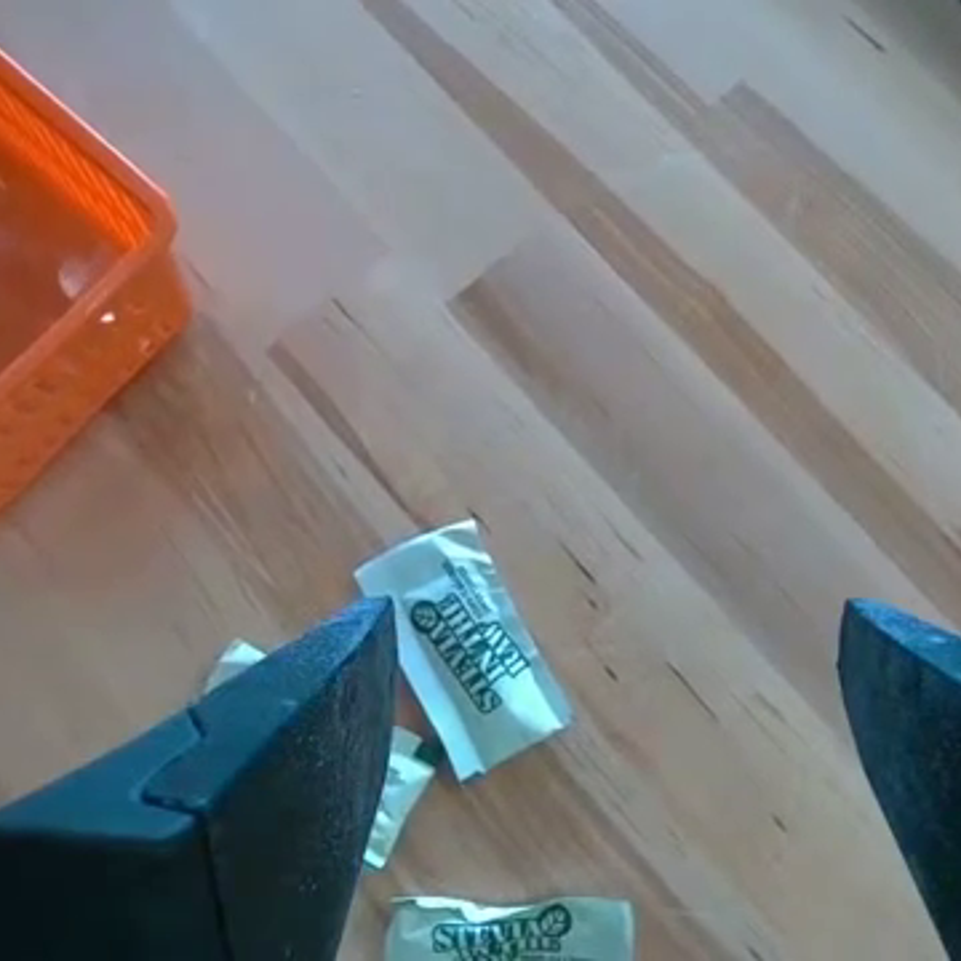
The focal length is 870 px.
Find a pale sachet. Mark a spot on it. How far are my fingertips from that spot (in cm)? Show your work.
Where the fingertips would meet: at (631, 630), depth ≈ 10.9 cm
Pale sachet: at (476, 671), depth ≈ 22.5 cm
Forward = object depth - fingertip depth = 22.5 - 10.9 = 11.6 cm
Right of the fingertips ≈ -2.9 cm
Down from the fingertips ≈ 3.0 cm
Straight-line distance = √(forward² + right² + down²) = √(11.6² + (-2.9)² + 3.0²) = 12.3 cm
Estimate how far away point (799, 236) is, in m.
0.250
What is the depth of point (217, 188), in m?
0.249
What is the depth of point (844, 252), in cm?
24.9
